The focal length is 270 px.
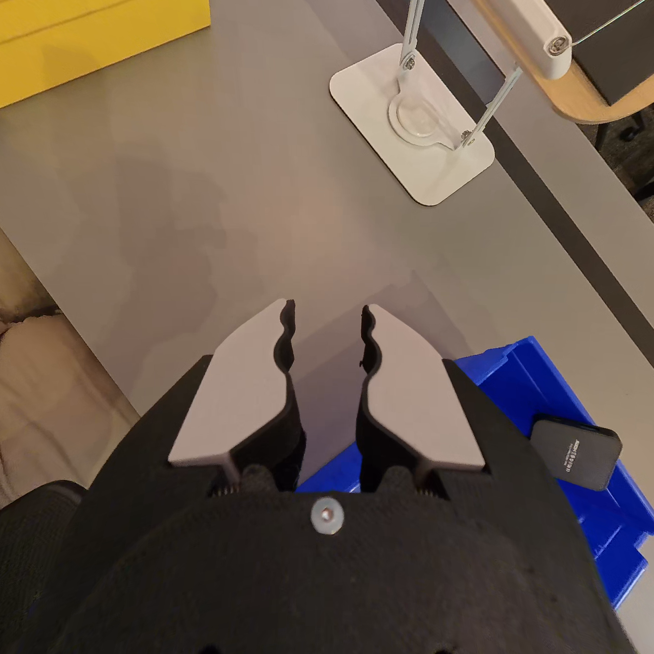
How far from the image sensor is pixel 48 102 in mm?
301

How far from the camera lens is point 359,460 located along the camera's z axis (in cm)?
24.5

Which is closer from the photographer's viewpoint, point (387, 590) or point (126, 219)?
point (387, 590)

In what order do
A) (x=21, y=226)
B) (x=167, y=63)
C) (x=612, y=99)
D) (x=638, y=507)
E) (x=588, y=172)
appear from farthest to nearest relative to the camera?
(x=588, y=172), (x=167, y=63), (x=21, y=226), (x=638, y=507), (x=612, y=99)

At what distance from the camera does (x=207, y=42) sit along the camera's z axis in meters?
0.350

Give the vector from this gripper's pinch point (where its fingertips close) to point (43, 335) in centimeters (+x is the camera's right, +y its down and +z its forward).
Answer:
(-31.5, 1.9, 16.1)

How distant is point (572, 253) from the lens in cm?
41.0

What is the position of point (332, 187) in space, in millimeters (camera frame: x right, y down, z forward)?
(7, -179, 352)

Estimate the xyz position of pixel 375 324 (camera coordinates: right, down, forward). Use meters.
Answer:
(0.019, -0.001, 0.108)

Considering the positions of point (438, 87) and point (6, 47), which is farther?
point (438, 87)

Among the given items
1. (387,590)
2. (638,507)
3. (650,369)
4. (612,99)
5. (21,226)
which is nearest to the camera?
(387,590)

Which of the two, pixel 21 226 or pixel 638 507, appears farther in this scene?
pixel 21 226

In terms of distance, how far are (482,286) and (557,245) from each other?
0.151 metres

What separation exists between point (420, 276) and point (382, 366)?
0.977ft

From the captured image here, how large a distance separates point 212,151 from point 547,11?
32.7 centimetres

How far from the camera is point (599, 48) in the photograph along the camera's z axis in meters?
0.208

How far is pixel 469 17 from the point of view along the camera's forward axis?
448 millimetres

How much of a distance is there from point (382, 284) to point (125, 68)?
398mm

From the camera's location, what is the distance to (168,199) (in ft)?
1.016

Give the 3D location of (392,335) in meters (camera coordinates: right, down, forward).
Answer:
(0.024, 0.003, 0.102)

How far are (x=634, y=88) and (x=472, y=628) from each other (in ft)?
1.159

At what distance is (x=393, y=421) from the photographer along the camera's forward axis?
71 millimetres

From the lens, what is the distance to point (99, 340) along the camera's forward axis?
0.274 meters

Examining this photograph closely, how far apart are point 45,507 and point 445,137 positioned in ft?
1.885

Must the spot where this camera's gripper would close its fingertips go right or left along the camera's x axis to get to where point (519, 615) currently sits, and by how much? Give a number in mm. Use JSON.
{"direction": "right", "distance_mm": 27}

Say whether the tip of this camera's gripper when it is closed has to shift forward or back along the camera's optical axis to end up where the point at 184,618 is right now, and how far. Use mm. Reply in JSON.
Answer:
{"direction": "back", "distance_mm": 105}

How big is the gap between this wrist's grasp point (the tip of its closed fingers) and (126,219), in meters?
0.287
